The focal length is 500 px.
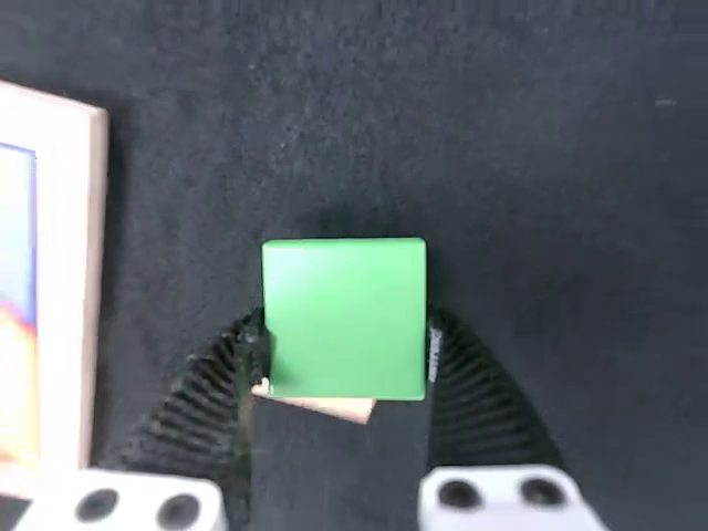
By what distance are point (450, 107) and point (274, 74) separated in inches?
1.62

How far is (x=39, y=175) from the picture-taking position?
0.119 m

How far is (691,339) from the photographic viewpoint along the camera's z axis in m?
0.142

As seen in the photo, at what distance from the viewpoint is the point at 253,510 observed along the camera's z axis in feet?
0.535

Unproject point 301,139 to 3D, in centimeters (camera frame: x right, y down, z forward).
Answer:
(-1.1, -2.8, 11.9)

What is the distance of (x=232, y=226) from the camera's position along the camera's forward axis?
0.417ft

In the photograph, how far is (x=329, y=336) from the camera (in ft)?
0.390

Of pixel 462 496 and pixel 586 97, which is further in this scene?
pixel 586 97

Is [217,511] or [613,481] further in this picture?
[613,481]

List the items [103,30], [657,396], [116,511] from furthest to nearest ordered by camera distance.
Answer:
[657,396], [103,30], [116,511]

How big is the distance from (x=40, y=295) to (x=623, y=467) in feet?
0.584

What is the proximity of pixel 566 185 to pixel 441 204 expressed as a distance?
0.031 m

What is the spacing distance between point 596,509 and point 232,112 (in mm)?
166

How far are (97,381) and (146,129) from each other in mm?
74

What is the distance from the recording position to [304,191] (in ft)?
0.407

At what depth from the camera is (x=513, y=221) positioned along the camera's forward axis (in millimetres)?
128

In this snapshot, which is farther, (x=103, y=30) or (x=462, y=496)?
(x=103, y=30)

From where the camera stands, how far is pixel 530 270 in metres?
0.133

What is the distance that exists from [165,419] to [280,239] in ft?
0.173

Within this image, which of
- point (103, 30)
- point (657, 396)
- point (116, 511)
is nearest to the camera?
point (116, 511)

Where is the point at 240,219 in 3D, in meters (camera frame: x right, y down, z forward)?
(-0.027, -0.010, 0.127)

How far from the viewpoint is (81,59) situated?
0.112 meters

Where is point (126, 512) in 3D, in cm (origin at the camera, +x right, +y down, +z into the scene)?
(-3.1, 3.6, 7.2)
